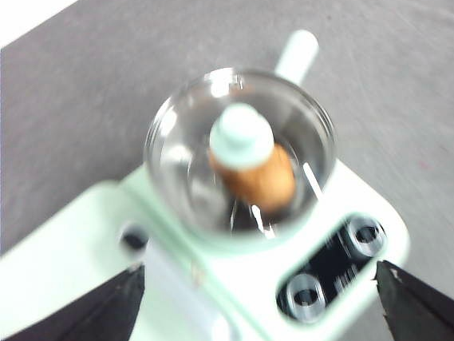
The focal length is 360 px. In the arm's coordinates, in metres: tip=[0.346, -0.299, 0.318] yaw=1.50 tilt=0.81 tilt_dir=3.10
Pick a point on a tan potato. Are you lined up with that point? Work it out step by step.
Tan potato: pixel (263, 179)
Going straight down, the gripper lands at: (271, 330)
Gap right in the image ≈ -0.003 m
Gap up in the image ≈ 0.110 m
Image right, in the arm's axes = (cos(yaw), sin(yaw)) = (cos(1.50), sin(1.50)) = (0.071, 0.997)
Image up, in the arm's axes = (-sin(yaw), cos(yaw)) = (-0.997, 0.071)
Move = gap right × image right + gap up × image up = -0.003 × (0.071, 0.997) + 0.110 × (-0.997, 0.071) = (-0.110, 0.005) m
Goal = tip + move = (0.346, -0.299) + (-0.110, 0.005) = (0.236, -0.294) m
Distance to move = √((-0.110)² + 0.005²) = 0.110 m
Lined up (within 0.02 m)? 0.110 ≥ 0.02, so no
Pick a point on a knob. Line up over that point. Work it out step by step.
Knob: pixel (239, 136)
Going straight down, the gripper lands at: (271, 330)
Gap right in the image ≈ -0.019 m
Gap up in the image ≈ 0.122 m
Image right, in the arm's axes = (cos(yaw), sin(yaw)) = (cos(1.50), sin(1.50)) = (0.071, 0.997)
Image up, in the arm's axes = (-sin(yaw), cos(yaw)) = (-0.997, 0.071)
Move = gap right × image right + gap up × image up = -0.019 × (0.071, 0.997) + 0.122 × (-0.997, 0.071) = (-0.123, -0.010) m
Goal = tip + move = (0.346, -0.299) + (-0.123, -0.010) = (0.223, -0.309) m
Distance to move = √((-0.123)² + (-0.010)²) = 0.123 m
Already lined up (within 0.02 m)? 0.123 ≥ 0.02, so no
